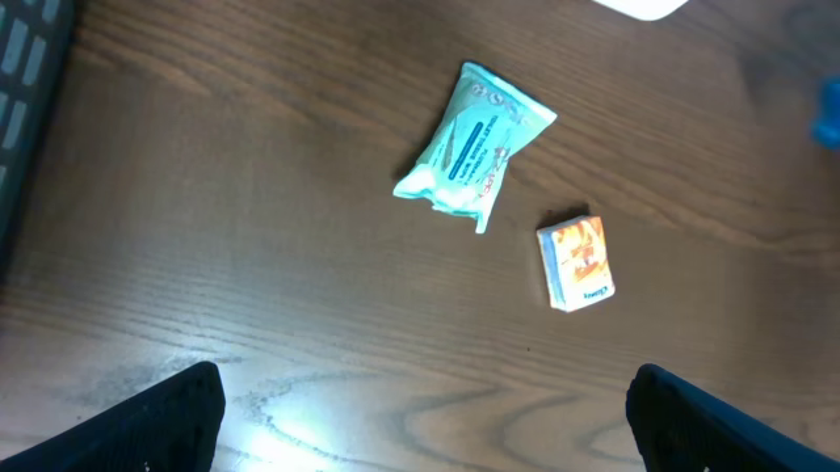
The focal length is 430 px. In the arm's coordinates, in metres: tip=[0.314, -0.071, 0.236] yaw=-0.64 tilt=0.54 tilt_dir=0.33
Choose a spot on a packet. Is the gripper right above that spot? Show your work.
Packet: at (496, 118)
Where the gripper would land: (319, 275)
Error right in the image ≈ 0.128 m
Error up in the image ≈ 0.121 m
Image right, in the arm's axes = (cos(yaw), sin(yaw)) = (cos(-0.64), sin(-0.64)) = (0.802, -0.597)
Image up, in the arm's axes = (-sin(yaw), cos(yaw)) = (0.597, 0.802)
Move = error right × image right + error up × image up = 0.128 × (0.802, -0.597) + 0.121 × (0.597, 0.802) = (0.175, 0.021) m
New position = tip + move = (0.314, -0.071) + (0.175, 0.021) = (0.489, -0.050) m
Length of the move = √(0.175² + 0.021²) = 0.176 m
Lined up (within 0.02 m)? 0.176 ≥ 0.02, so no
